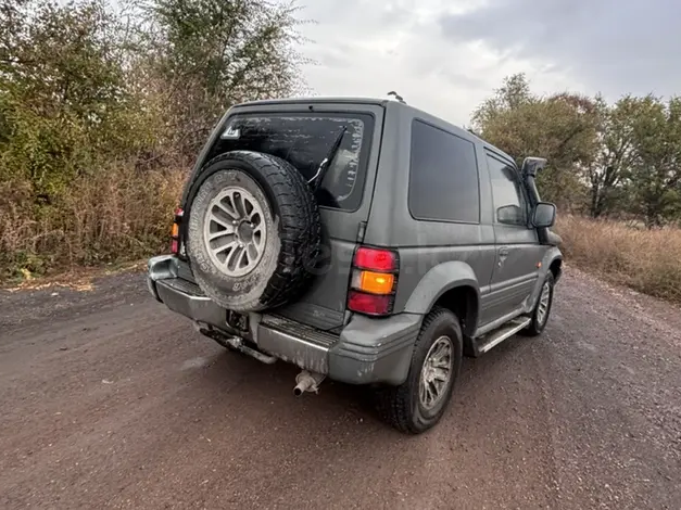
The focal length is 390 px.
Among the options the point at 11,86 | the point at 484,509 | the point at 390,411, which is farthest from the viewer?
the point at 11,86

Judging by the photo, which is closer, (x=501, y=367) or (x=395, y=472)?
(x=395, y=472)

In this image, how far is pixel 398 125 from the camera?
6.59 feet

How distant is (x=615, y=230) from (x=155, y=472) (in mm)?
11608

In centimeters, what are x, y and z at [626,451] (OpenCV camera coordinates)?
(174, 120, 235)

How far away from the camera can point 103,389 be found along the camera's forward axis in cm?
252

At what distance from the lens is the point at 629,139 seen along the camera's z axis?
18487 mm

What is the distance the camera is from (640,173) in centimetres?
1822

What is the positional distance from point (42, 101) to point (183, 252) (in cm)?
437

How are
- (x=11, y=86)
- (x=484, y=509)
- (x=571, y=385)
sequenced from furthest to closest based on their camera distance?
(x=11, y=86) → (x=571, y=385) → (x=484, y=509)

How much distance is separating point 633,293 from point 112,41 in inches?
377

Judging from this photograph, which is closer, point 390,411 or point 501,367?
point 390,411

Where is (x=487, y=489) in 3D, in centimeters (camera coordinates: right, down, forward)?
(73, 118, 195)

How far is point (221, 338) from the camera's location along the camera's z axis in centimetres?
241

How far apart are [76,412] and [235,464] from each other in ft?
3.40

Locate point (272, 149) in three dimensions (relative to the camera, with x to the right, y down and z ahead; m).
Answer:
(-0.41, -0.63, 2.33)

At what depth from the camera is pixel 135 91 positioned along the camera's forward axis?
6.68 metres

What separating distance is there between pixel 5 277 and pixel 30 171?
1.63 m

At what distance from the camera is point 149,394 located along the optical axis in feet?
8.20

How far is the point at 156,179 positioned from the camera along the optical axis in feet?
21.5

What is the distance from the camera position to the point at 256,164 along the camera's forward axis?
189 centimetres

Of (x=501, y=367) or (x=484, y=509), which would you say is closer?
(x=484, y=509)

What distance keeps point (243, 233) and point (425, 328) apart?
1.11 metres
